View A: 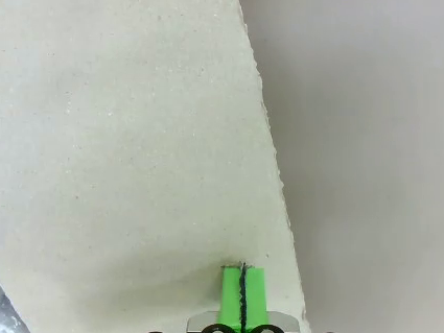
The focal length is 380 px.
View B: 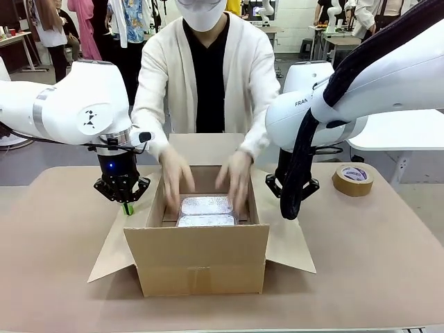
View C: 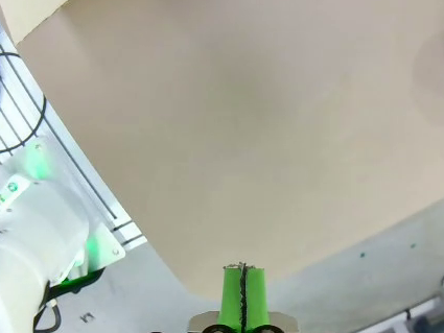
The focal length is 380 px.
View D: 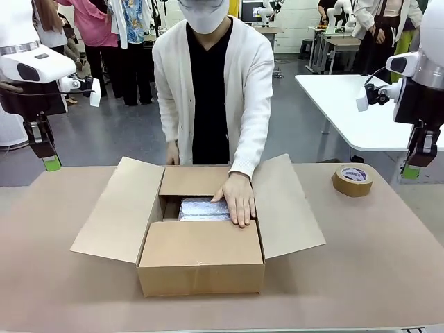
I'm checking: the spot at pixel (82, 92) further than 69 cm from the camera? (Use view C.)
No.

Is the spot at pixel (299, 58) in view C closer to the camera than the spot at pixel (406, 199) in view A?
No.

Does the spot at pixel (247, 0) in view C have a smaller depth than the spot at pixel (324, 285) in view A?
No.

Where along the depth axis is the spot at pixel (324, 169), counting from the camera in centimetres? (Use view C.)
~40.3 cm.

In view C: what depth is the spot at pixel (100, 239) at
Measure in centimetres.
~58.7 cm.

